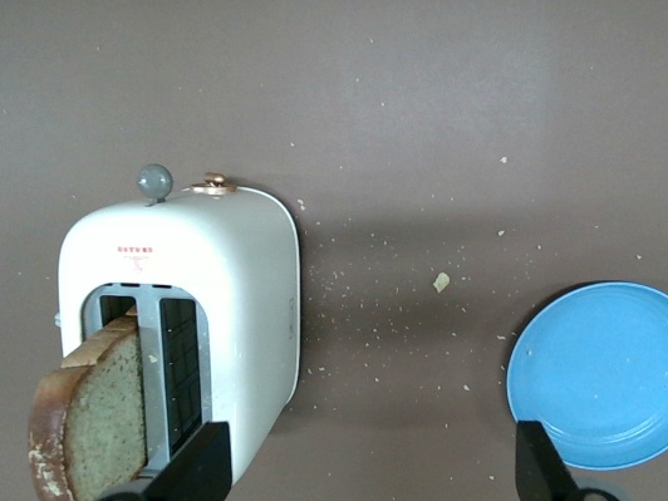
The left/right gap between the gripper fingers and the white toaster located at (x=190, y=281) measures 13.3 cm to the left.
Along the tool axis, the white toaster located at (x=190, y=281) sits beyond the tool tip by 15.9 cm.
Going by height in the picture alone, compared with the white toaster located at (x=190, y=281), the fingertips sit lower.
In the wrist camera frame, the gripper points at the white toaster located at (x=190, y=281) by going up.
